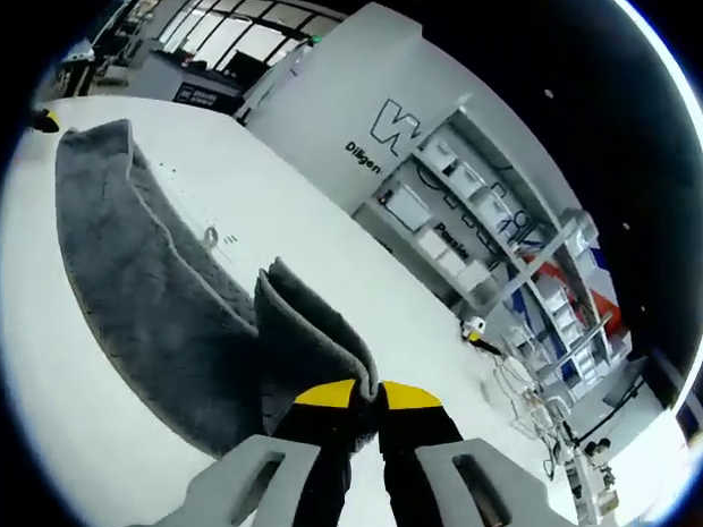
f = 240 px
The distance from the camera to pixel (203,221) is 0.31 metres.
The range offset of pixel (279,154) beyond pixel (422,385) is 2.00 metres.
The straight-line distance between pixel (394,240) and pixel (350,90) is 1.74 metres.
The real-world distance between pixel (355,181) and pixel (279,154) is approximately 0.91 metres.
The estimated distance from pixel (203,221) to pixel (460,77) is 2.89 metres.
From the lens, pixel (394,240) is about 2.47 metres away.
